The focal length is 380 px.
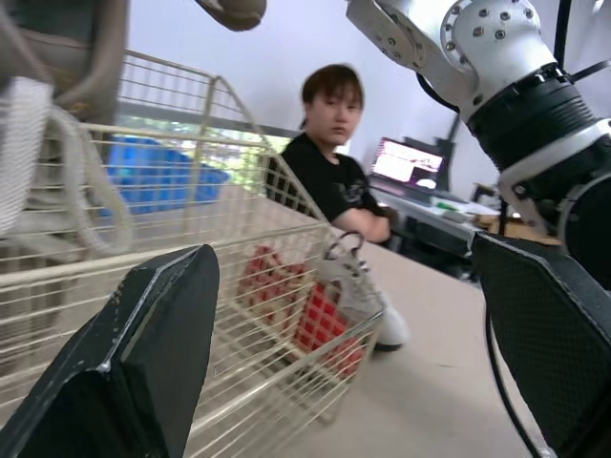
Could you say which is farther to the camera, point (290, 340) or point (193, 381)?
point (290, 340)

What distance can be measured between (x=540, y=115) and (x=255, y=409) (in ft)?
0.851

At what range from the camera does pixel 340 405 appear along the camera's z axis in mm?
302

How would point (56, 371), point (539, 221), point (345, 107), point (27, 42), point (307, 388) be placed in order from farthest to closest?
point (345, 107), point (307, 388), point (539, 221), point (27, 42), point (56, 371)

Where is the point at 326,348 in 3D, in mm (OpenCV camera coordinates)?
(11, 77, 249)

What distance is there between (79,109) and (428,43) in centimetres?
19.5

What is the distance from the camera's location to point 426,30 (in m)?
0.223

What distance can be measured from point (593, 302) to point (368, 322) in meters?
0.226

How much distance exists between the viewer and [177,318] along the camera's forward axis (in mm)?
69

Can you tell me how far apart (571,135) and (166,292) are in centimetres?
22.0

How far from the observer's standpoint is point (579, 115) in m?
0.201

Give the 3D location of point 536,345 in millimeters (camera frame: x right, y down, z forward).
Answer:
(43, 22, 71)

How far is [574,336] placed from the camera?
62 millimetres

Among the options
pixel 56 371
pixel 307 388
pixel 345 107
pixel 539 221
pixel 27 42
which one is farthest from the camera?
pixel 345 107

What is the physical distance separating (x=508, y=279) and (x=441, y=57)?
0.616 feet

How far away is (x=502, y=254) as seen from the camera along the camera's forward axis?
8.5cm

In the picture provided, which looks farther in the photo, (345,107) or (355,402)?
(345,107)

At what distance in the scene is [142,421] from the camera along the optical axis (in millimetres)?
61

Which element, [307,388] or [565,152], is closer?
[565,152]

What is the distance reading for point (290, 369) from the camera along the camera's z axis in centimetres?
22.2

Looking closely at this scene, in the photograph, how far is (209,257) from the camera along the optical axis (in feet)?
0.311

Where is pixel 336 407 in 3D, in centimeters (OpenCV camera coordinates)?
(2.1, 14.0, 29.9)
